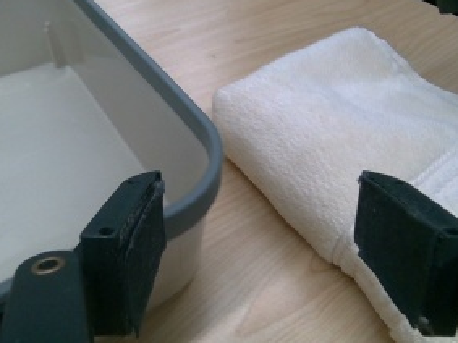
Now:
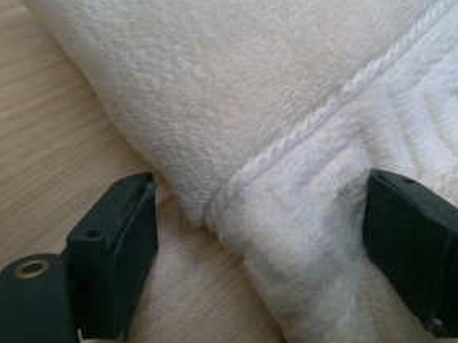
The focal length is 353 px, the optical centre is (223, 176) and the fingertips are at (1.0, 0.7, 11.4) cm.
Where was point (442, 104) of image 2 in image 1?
[457, 202]
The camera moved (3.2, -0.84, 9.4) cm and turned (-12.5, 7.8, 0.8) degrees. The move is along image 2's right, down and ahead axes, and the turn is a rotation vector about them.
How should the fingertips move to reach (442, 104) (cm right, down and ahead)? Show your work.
In image 1: (457, 202)
Lens distortion: small
Corrected for the turn = (457, 202) rotated by (12.5, -7.8, -0.8) degrees = (395, 123)
Parallax in x = 395 - 442 = -47 px
Pixels from centre = 395 - 223 = 172 px
Depth = (focal length · move right - pixels from centre · move ahead) / parallax = (353 · 3.2 - 172 · 9.4) / (-47) = (1129.6 - 1616.8) / (-47) = -487.2 / (-47) = 10.4 cm
Right of the camera = (x - centre x) · depth / focal length = (442 - 223) · 10.4 / 353 = 6.5 cm
Down from the camera = (y - centre y) · depth / focal length = (104 - 176) · 10.4 / 353 = -2.1 cm
From the fingertips = (right, down, depth) - fingertips = (6.5, -2.1, 10.4) - (1.0, 0.7, 11.4) = (5.5, -2.8, -1.0) cm
Would closing now pinch that exact spot? no
